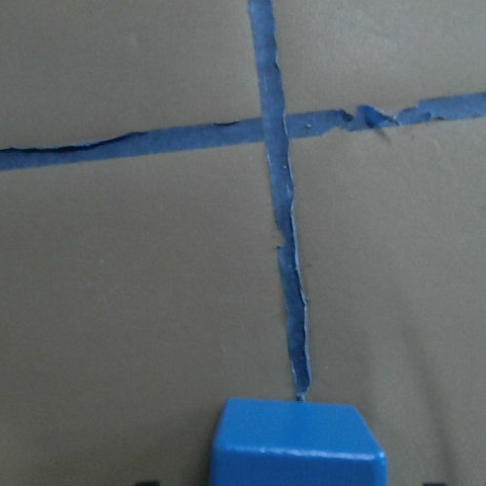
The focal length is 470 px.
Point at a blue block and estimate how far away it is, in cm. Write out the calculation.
Position in the image: (270, 442)
Edges: (214, 442), (376, 442)
Span in pixels = 376 - 214 = 162 px
Actual span ≈ 4.8 cm
Depth = focal length * actual span / span in pixels = 470 * 4.8 / 162 = 13.9 cm
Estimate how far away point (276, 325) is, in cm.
18.3
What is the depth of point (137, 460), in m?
0.18
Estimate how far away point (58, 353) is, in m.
0.18
